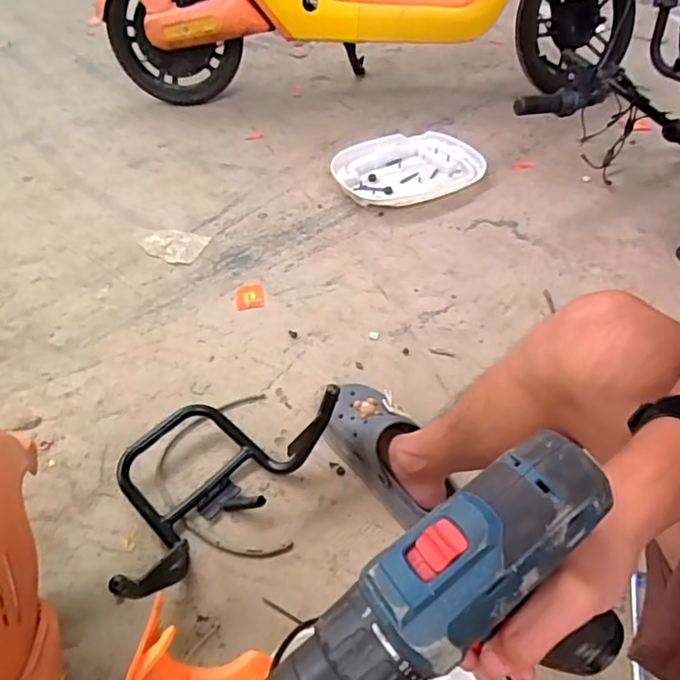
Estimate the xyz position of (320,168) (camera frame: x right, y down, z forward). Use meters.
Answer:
(-0.049, -0.428, 1.405)

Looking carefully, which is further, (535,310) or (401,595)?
(535,310)

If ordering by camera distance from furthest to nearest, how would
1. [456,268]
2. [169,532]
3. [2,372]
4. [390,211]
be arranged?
[390,211], [456,268], [2,372], [169,532]

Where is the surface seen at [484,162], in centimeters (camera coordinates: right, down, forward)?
(34.5, -42.5, 134.8)

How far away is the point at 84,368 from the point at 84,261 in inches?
11.72

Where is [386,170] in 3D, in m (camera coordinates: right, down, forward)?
(0.112, -0.406, 1.350)

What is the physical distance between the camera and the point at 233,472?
797mm

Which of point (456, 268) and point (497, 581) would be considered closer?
point (497, 581)

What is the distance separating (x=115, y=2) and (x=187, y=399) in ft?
4.04

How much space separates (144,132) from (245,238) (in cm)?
59.3

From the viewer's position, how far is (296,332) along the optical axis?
99.5 centimetres

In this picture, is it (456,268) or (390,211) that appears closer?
(456,268)

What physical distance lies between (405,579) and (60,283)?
1.08m

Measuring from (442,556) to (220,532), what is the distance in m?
0.58

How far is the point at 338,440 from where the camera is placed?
2.646 feet

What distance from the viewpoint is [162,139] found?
4.946ft

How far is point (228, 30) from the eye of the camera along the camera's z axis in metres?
1.48

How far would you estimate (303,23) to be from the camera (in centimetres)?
146.7

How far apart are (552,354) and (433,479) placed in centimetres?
32.5

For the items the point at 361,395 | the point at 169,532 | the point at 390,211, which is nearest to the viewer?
the point at 169,532

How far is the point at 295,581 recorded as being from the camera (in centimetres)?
69.9

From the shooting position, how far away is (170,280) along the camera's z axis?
1112mm

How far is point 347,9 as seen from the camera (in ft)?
4.71
